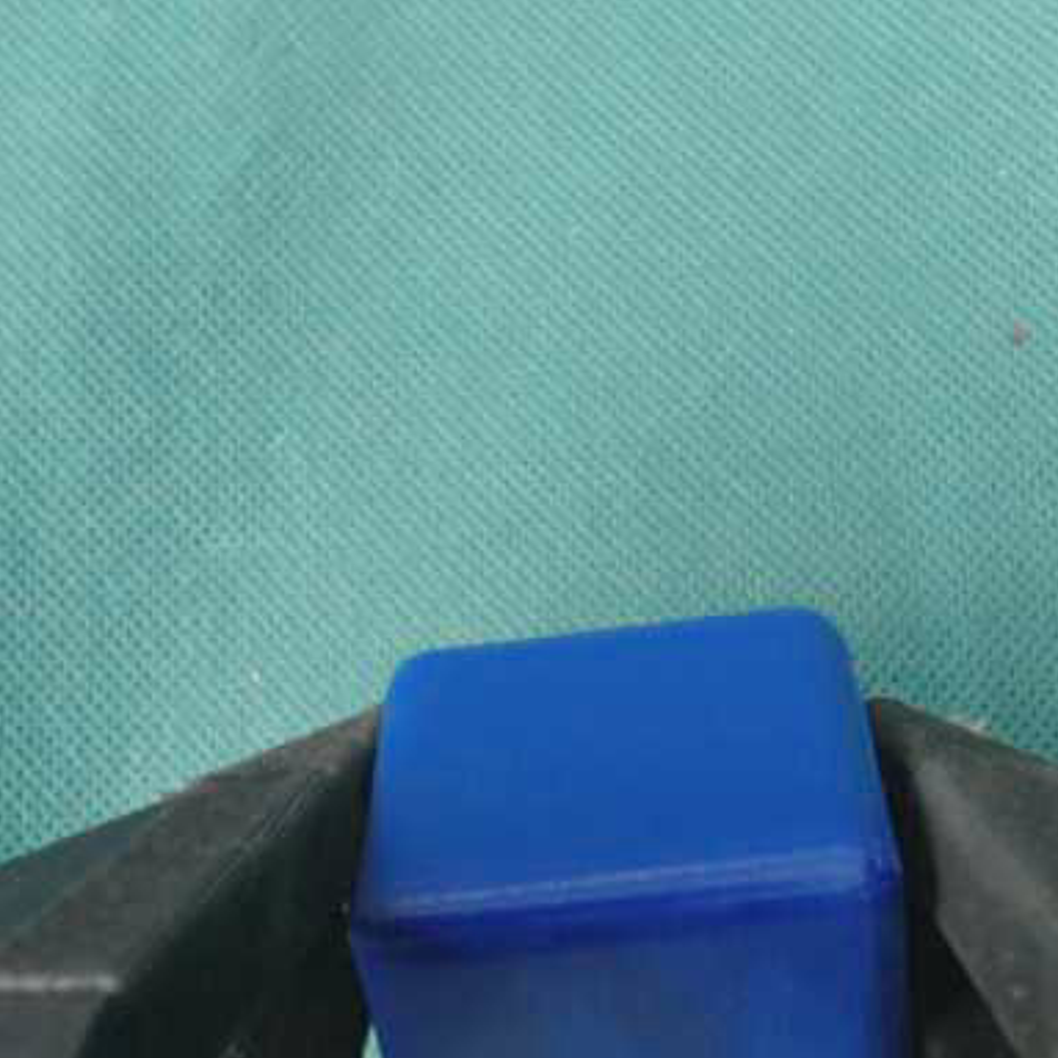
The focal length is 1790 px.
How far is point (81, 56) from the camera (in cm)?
20.9
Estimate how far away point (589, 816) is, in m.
0.13
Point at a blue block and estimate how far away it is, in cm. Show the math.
Position in the image: (633, 935)
Endpoints: (361, 968), (902, 911)
Span in the image = sqrt((902 - 361)**2 + (968 - 911)**2) = 544 px
Physical span ~ 3.9 cm
Depth = focal length * physical span / span in the image = 1790 * 3.9 / 544 = 12.8 cm
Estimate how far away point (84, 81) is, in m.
0.21
